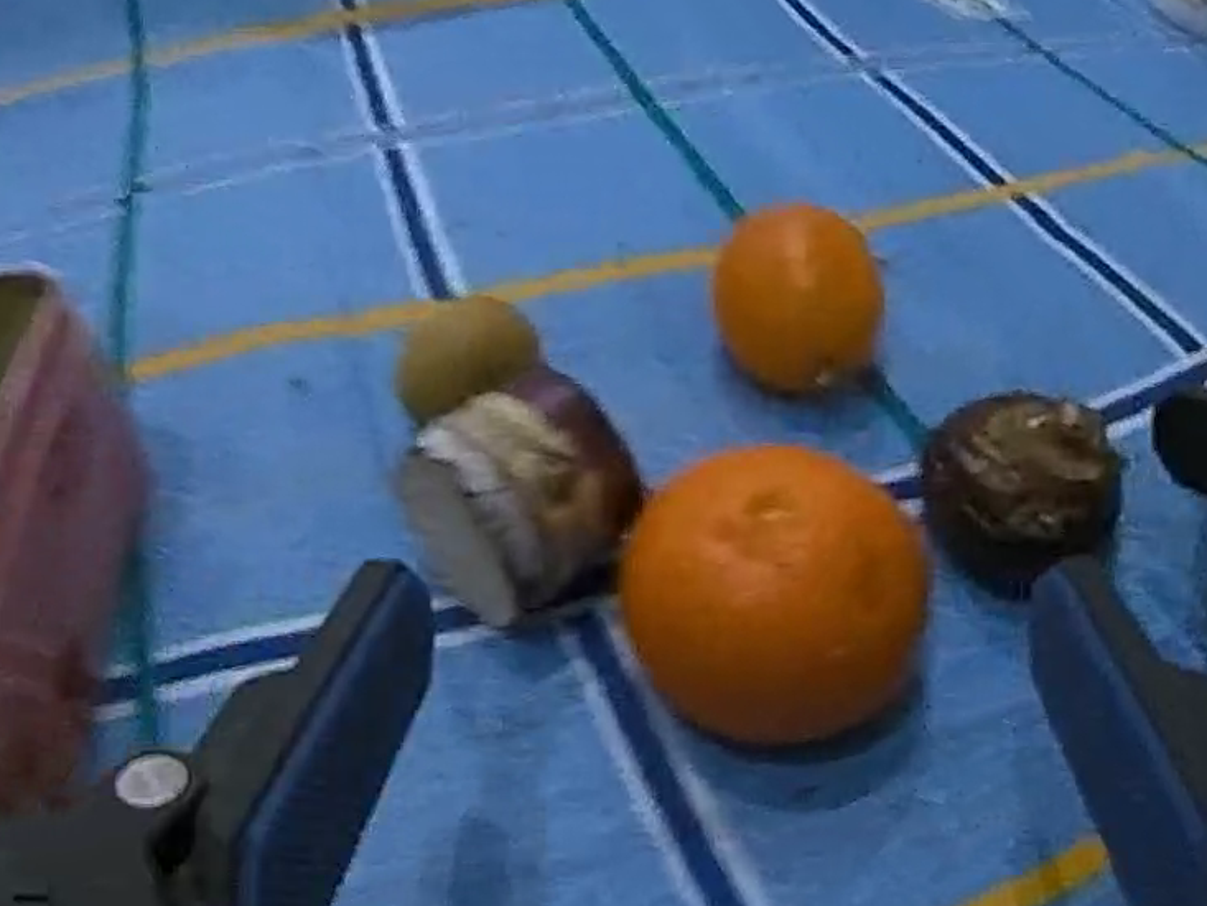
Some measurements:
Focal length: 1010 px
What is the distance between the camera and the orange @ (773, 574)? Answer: around 13.5 cm
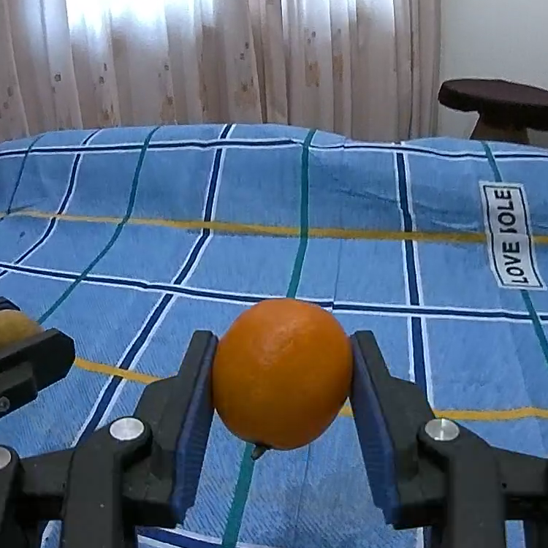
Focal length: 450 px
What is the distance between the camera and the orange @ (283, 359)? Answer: around 9.9 cm
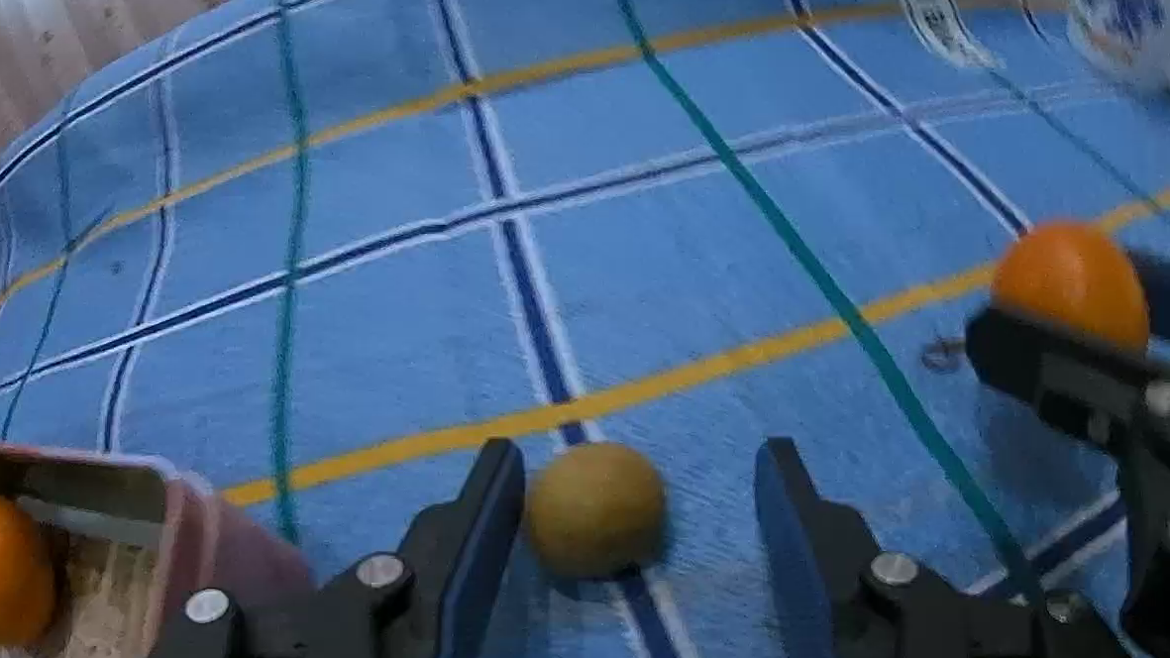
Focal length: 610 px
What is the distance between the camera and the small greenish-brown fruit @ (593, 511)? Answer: around 10.6 cm
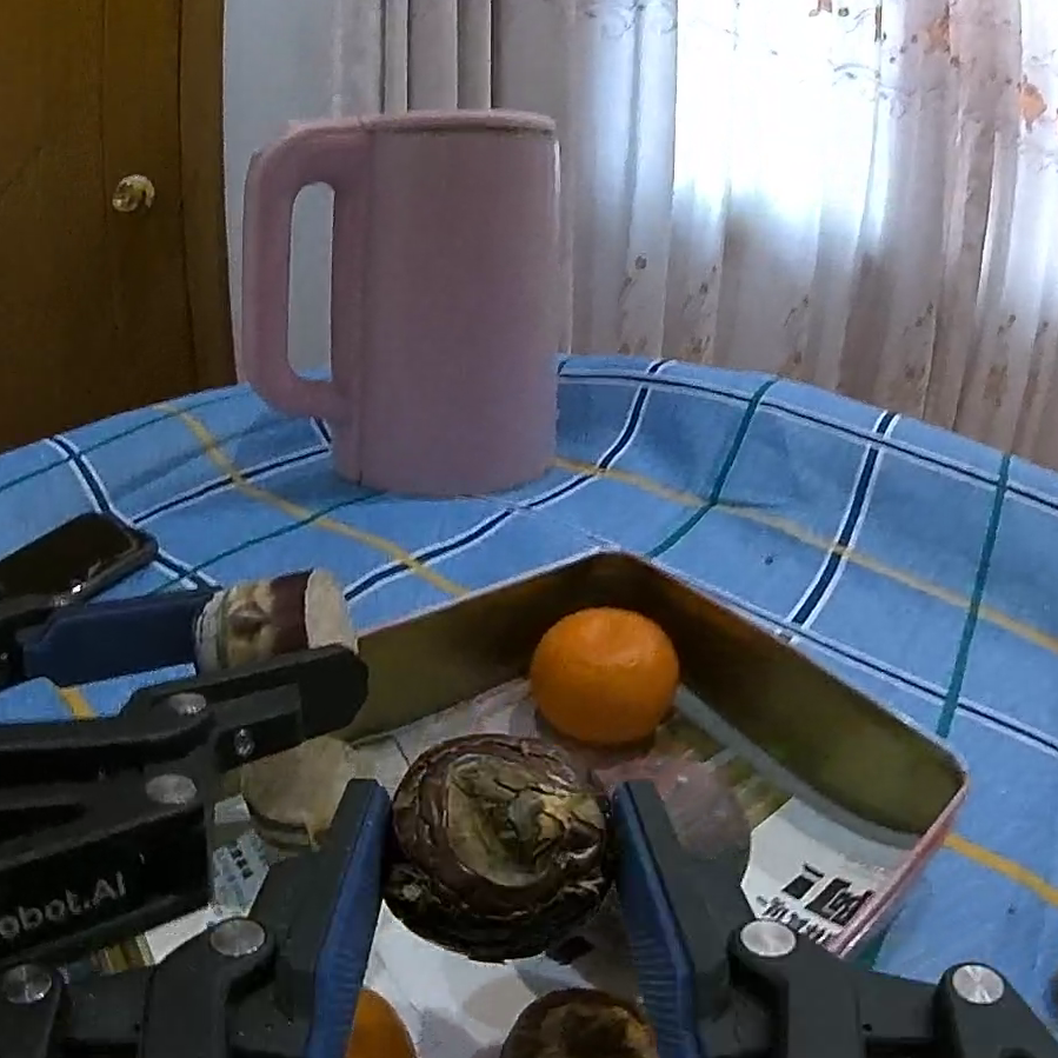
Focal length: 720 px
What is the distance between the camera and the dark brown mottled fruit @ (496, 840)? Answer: around 10.4 cm
